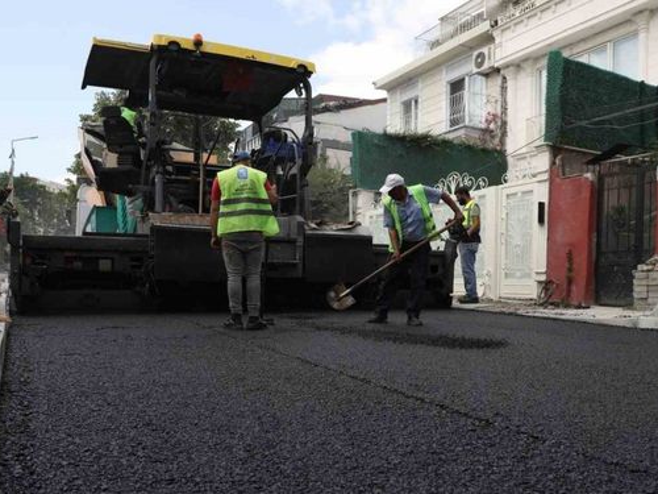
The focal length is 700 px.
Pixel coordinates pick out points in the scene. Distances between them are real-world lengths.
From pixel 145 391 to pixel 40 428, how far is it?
25.6 inches

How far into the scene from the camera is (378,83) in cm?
1921

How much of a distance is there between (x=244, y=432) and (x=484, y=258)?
8.80m

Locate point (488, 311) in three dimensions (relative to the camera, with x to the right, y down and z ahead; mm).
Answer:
(1812, 731, 8012)

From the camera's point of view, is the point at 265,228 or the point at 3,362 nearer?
the point at 3,362

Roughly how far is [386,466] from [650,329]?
494cm

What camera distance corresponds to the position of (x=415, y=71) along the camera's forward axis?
17746 mm

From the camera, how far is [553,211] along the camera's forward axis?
9.69 meters

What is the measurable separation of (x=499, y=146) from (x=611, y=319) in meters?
7.80

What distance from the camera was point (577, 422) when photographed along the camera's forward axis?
8.64ft

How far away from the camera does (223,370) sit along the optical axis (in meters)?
3.57

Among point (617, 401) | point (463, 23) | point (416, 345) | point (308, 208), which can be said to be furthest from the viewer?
point (463, 23)

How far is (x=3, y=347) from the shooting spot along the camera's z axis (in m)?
3.94

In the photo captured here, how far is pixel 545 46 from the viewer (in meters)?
13.2

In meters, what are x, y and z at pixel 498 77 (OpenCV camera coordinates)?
(3.51, -3.53, 14.69)

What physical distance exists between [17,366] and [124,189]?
377 cm

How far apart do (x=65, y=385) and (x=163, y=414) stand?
0.74m

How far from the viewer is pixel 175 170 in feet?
22.3

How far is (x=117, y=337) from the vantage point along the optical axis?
15.7 feet

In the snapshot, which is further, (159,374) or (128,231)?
(128,231)

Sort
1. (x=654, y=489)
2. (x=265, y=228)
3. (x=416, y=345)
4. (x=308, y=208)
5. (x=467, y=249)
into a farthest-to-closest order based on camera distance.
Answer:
(x=467, y=249) > (x=308, y=208) > (x=265, y=228) > (x=416, y=345) > (x=654, y=489)

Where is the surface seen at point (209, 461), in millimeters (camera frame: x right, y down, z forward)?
(-361, 649, 2117)

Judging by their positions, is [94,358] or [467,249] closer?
[94,358]
